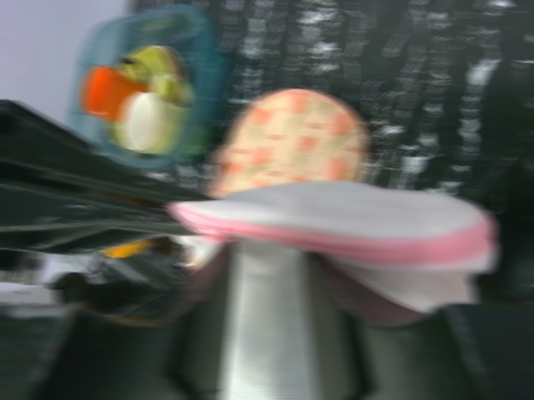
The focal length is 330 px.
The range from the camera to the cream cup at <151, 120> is 446 mm.
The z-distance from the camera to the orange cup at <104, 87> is 545 mm.
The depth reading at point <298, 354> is 141 mm.
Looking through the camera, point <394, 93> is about 374 mm away.
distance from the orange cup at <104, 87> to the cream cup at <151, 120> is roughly 173 mm
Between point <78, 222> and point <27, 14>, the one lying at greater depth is point <27, 14>.
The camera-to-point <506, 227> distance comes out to 304 mm.
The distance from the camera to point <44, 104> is 693 mm.
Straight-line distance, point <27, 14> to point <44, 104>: 169 mm.
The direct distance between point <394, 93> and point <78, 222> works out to 358 mm.
